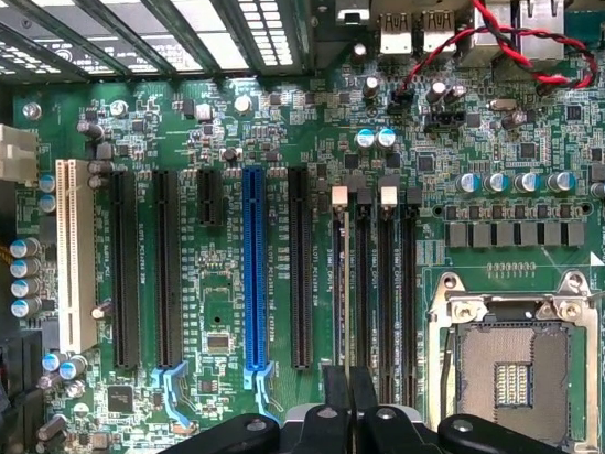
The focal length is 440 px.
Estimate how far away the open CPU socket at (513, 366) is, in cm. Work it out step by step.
Actual size: about 7.6 cm
Edges: (429, 367), (598, 366)
Size in the image = sqrt((598 - 429)^2 + (367 - 366)^2) = 169 px
Depth = focal length * actual size / size in the image = 440 * 7.6 / 169 = 19.8 cm
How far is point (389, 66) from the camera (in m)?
0.197
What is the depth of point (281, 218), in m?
0.201
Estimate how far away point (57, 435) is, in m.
0.201
